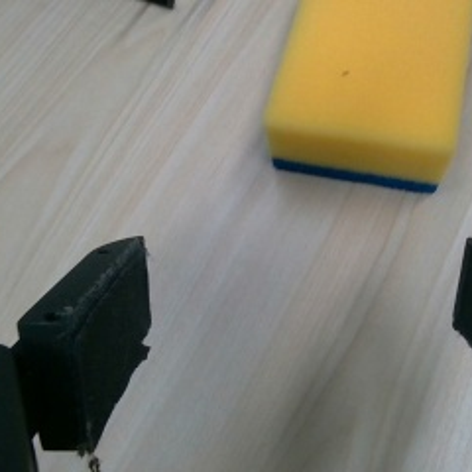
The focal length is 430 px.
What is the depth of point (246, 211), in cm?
18.4
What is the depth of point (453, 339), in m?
0.154
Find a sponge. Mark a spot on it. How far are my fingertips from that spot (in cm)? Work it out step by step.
Where the fingertips would meet: at (302, 264), depth ≈ 11.4 cm
Sponge: at (374, 83), depth ≈ 15.6 cm
Forward = object depth - fingertip depth = 15.6 - 11.4 = 4.2 cm
Right of the fingertips ≈ 3.0 cm
Down from the fingertips ≈ -6.4 cm
Total distance = √(forward² + right² + down²) = √(4.2² + 3.0² + (-6.4)²) = 8.2 cm
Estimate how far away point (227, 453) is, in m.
0.152
